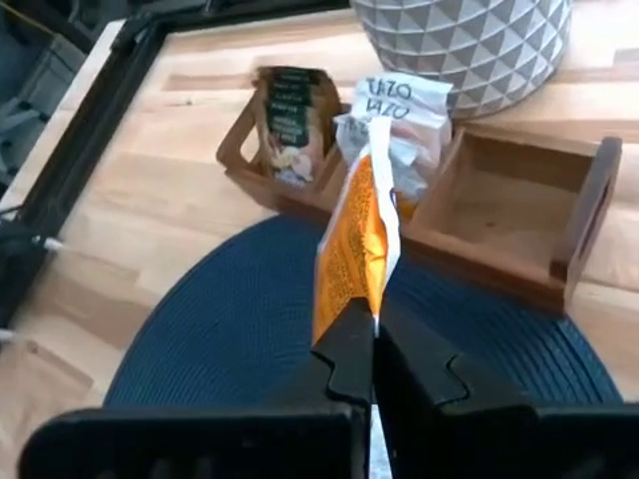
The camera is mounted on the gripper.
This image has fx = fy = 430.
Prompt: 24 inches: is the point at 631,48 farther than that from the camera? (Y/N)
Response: N

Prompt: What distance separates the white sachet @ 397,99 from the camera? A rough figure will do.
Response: approx. 10 inches

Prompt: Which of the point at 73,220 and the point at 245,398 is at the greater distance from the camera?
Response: the point at 73,220

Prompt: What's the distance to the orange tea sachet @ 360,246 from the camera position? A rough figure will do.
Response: approx. 4 inches

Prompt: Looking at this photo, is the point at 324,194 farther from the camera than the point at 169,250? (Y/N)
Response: N

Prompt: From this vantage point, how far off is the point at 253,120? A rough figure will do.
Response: approx. 13 inches

